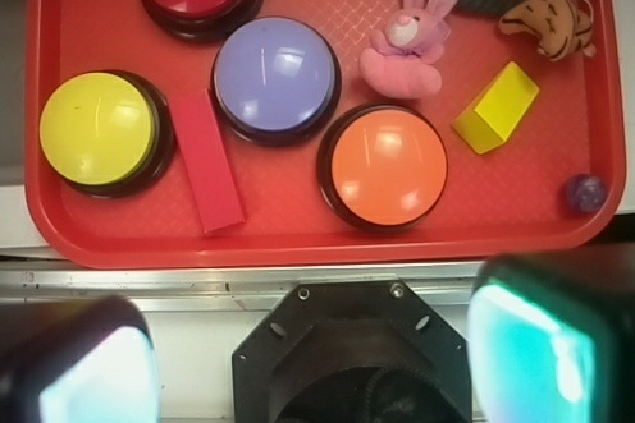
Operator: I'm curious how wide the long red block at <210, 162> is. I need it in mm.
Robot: 30
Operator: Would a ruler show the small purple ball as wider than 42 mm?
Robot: no
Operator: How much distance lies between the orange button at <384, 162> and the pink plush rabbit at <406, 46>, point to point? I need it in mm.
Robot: 75
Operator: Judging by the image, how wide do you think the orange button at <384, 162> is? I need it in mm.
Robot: 83
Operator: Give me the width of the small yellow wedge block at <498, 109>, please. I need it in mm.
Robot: 32
